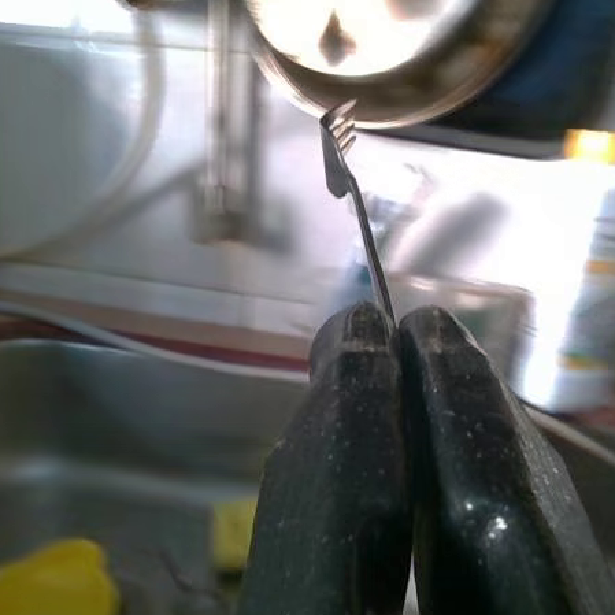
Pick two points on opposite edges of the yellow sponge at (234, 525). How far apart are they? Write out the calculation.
Physical span ≈ 6.4 cm
Endpoints: (234, 501), (234, 571)
Apparent span = 571 − 501 = 70 px
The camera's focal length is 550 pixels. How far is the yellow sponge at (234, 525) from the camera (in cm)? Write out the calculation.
Depth = focal length × physical span / apparent span = 550 × 6.4 / 70 = 50.3 cm
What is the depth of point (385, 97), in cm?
46.0
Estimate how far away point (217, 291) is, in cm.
58.6
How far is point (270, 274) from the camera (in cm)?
57.3
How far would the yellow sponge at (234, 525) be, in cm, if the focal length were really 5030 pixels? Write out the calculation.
Depth = focal length × physical span / apparent span = 5030 × 6.4 / 70 = 459.9 cm
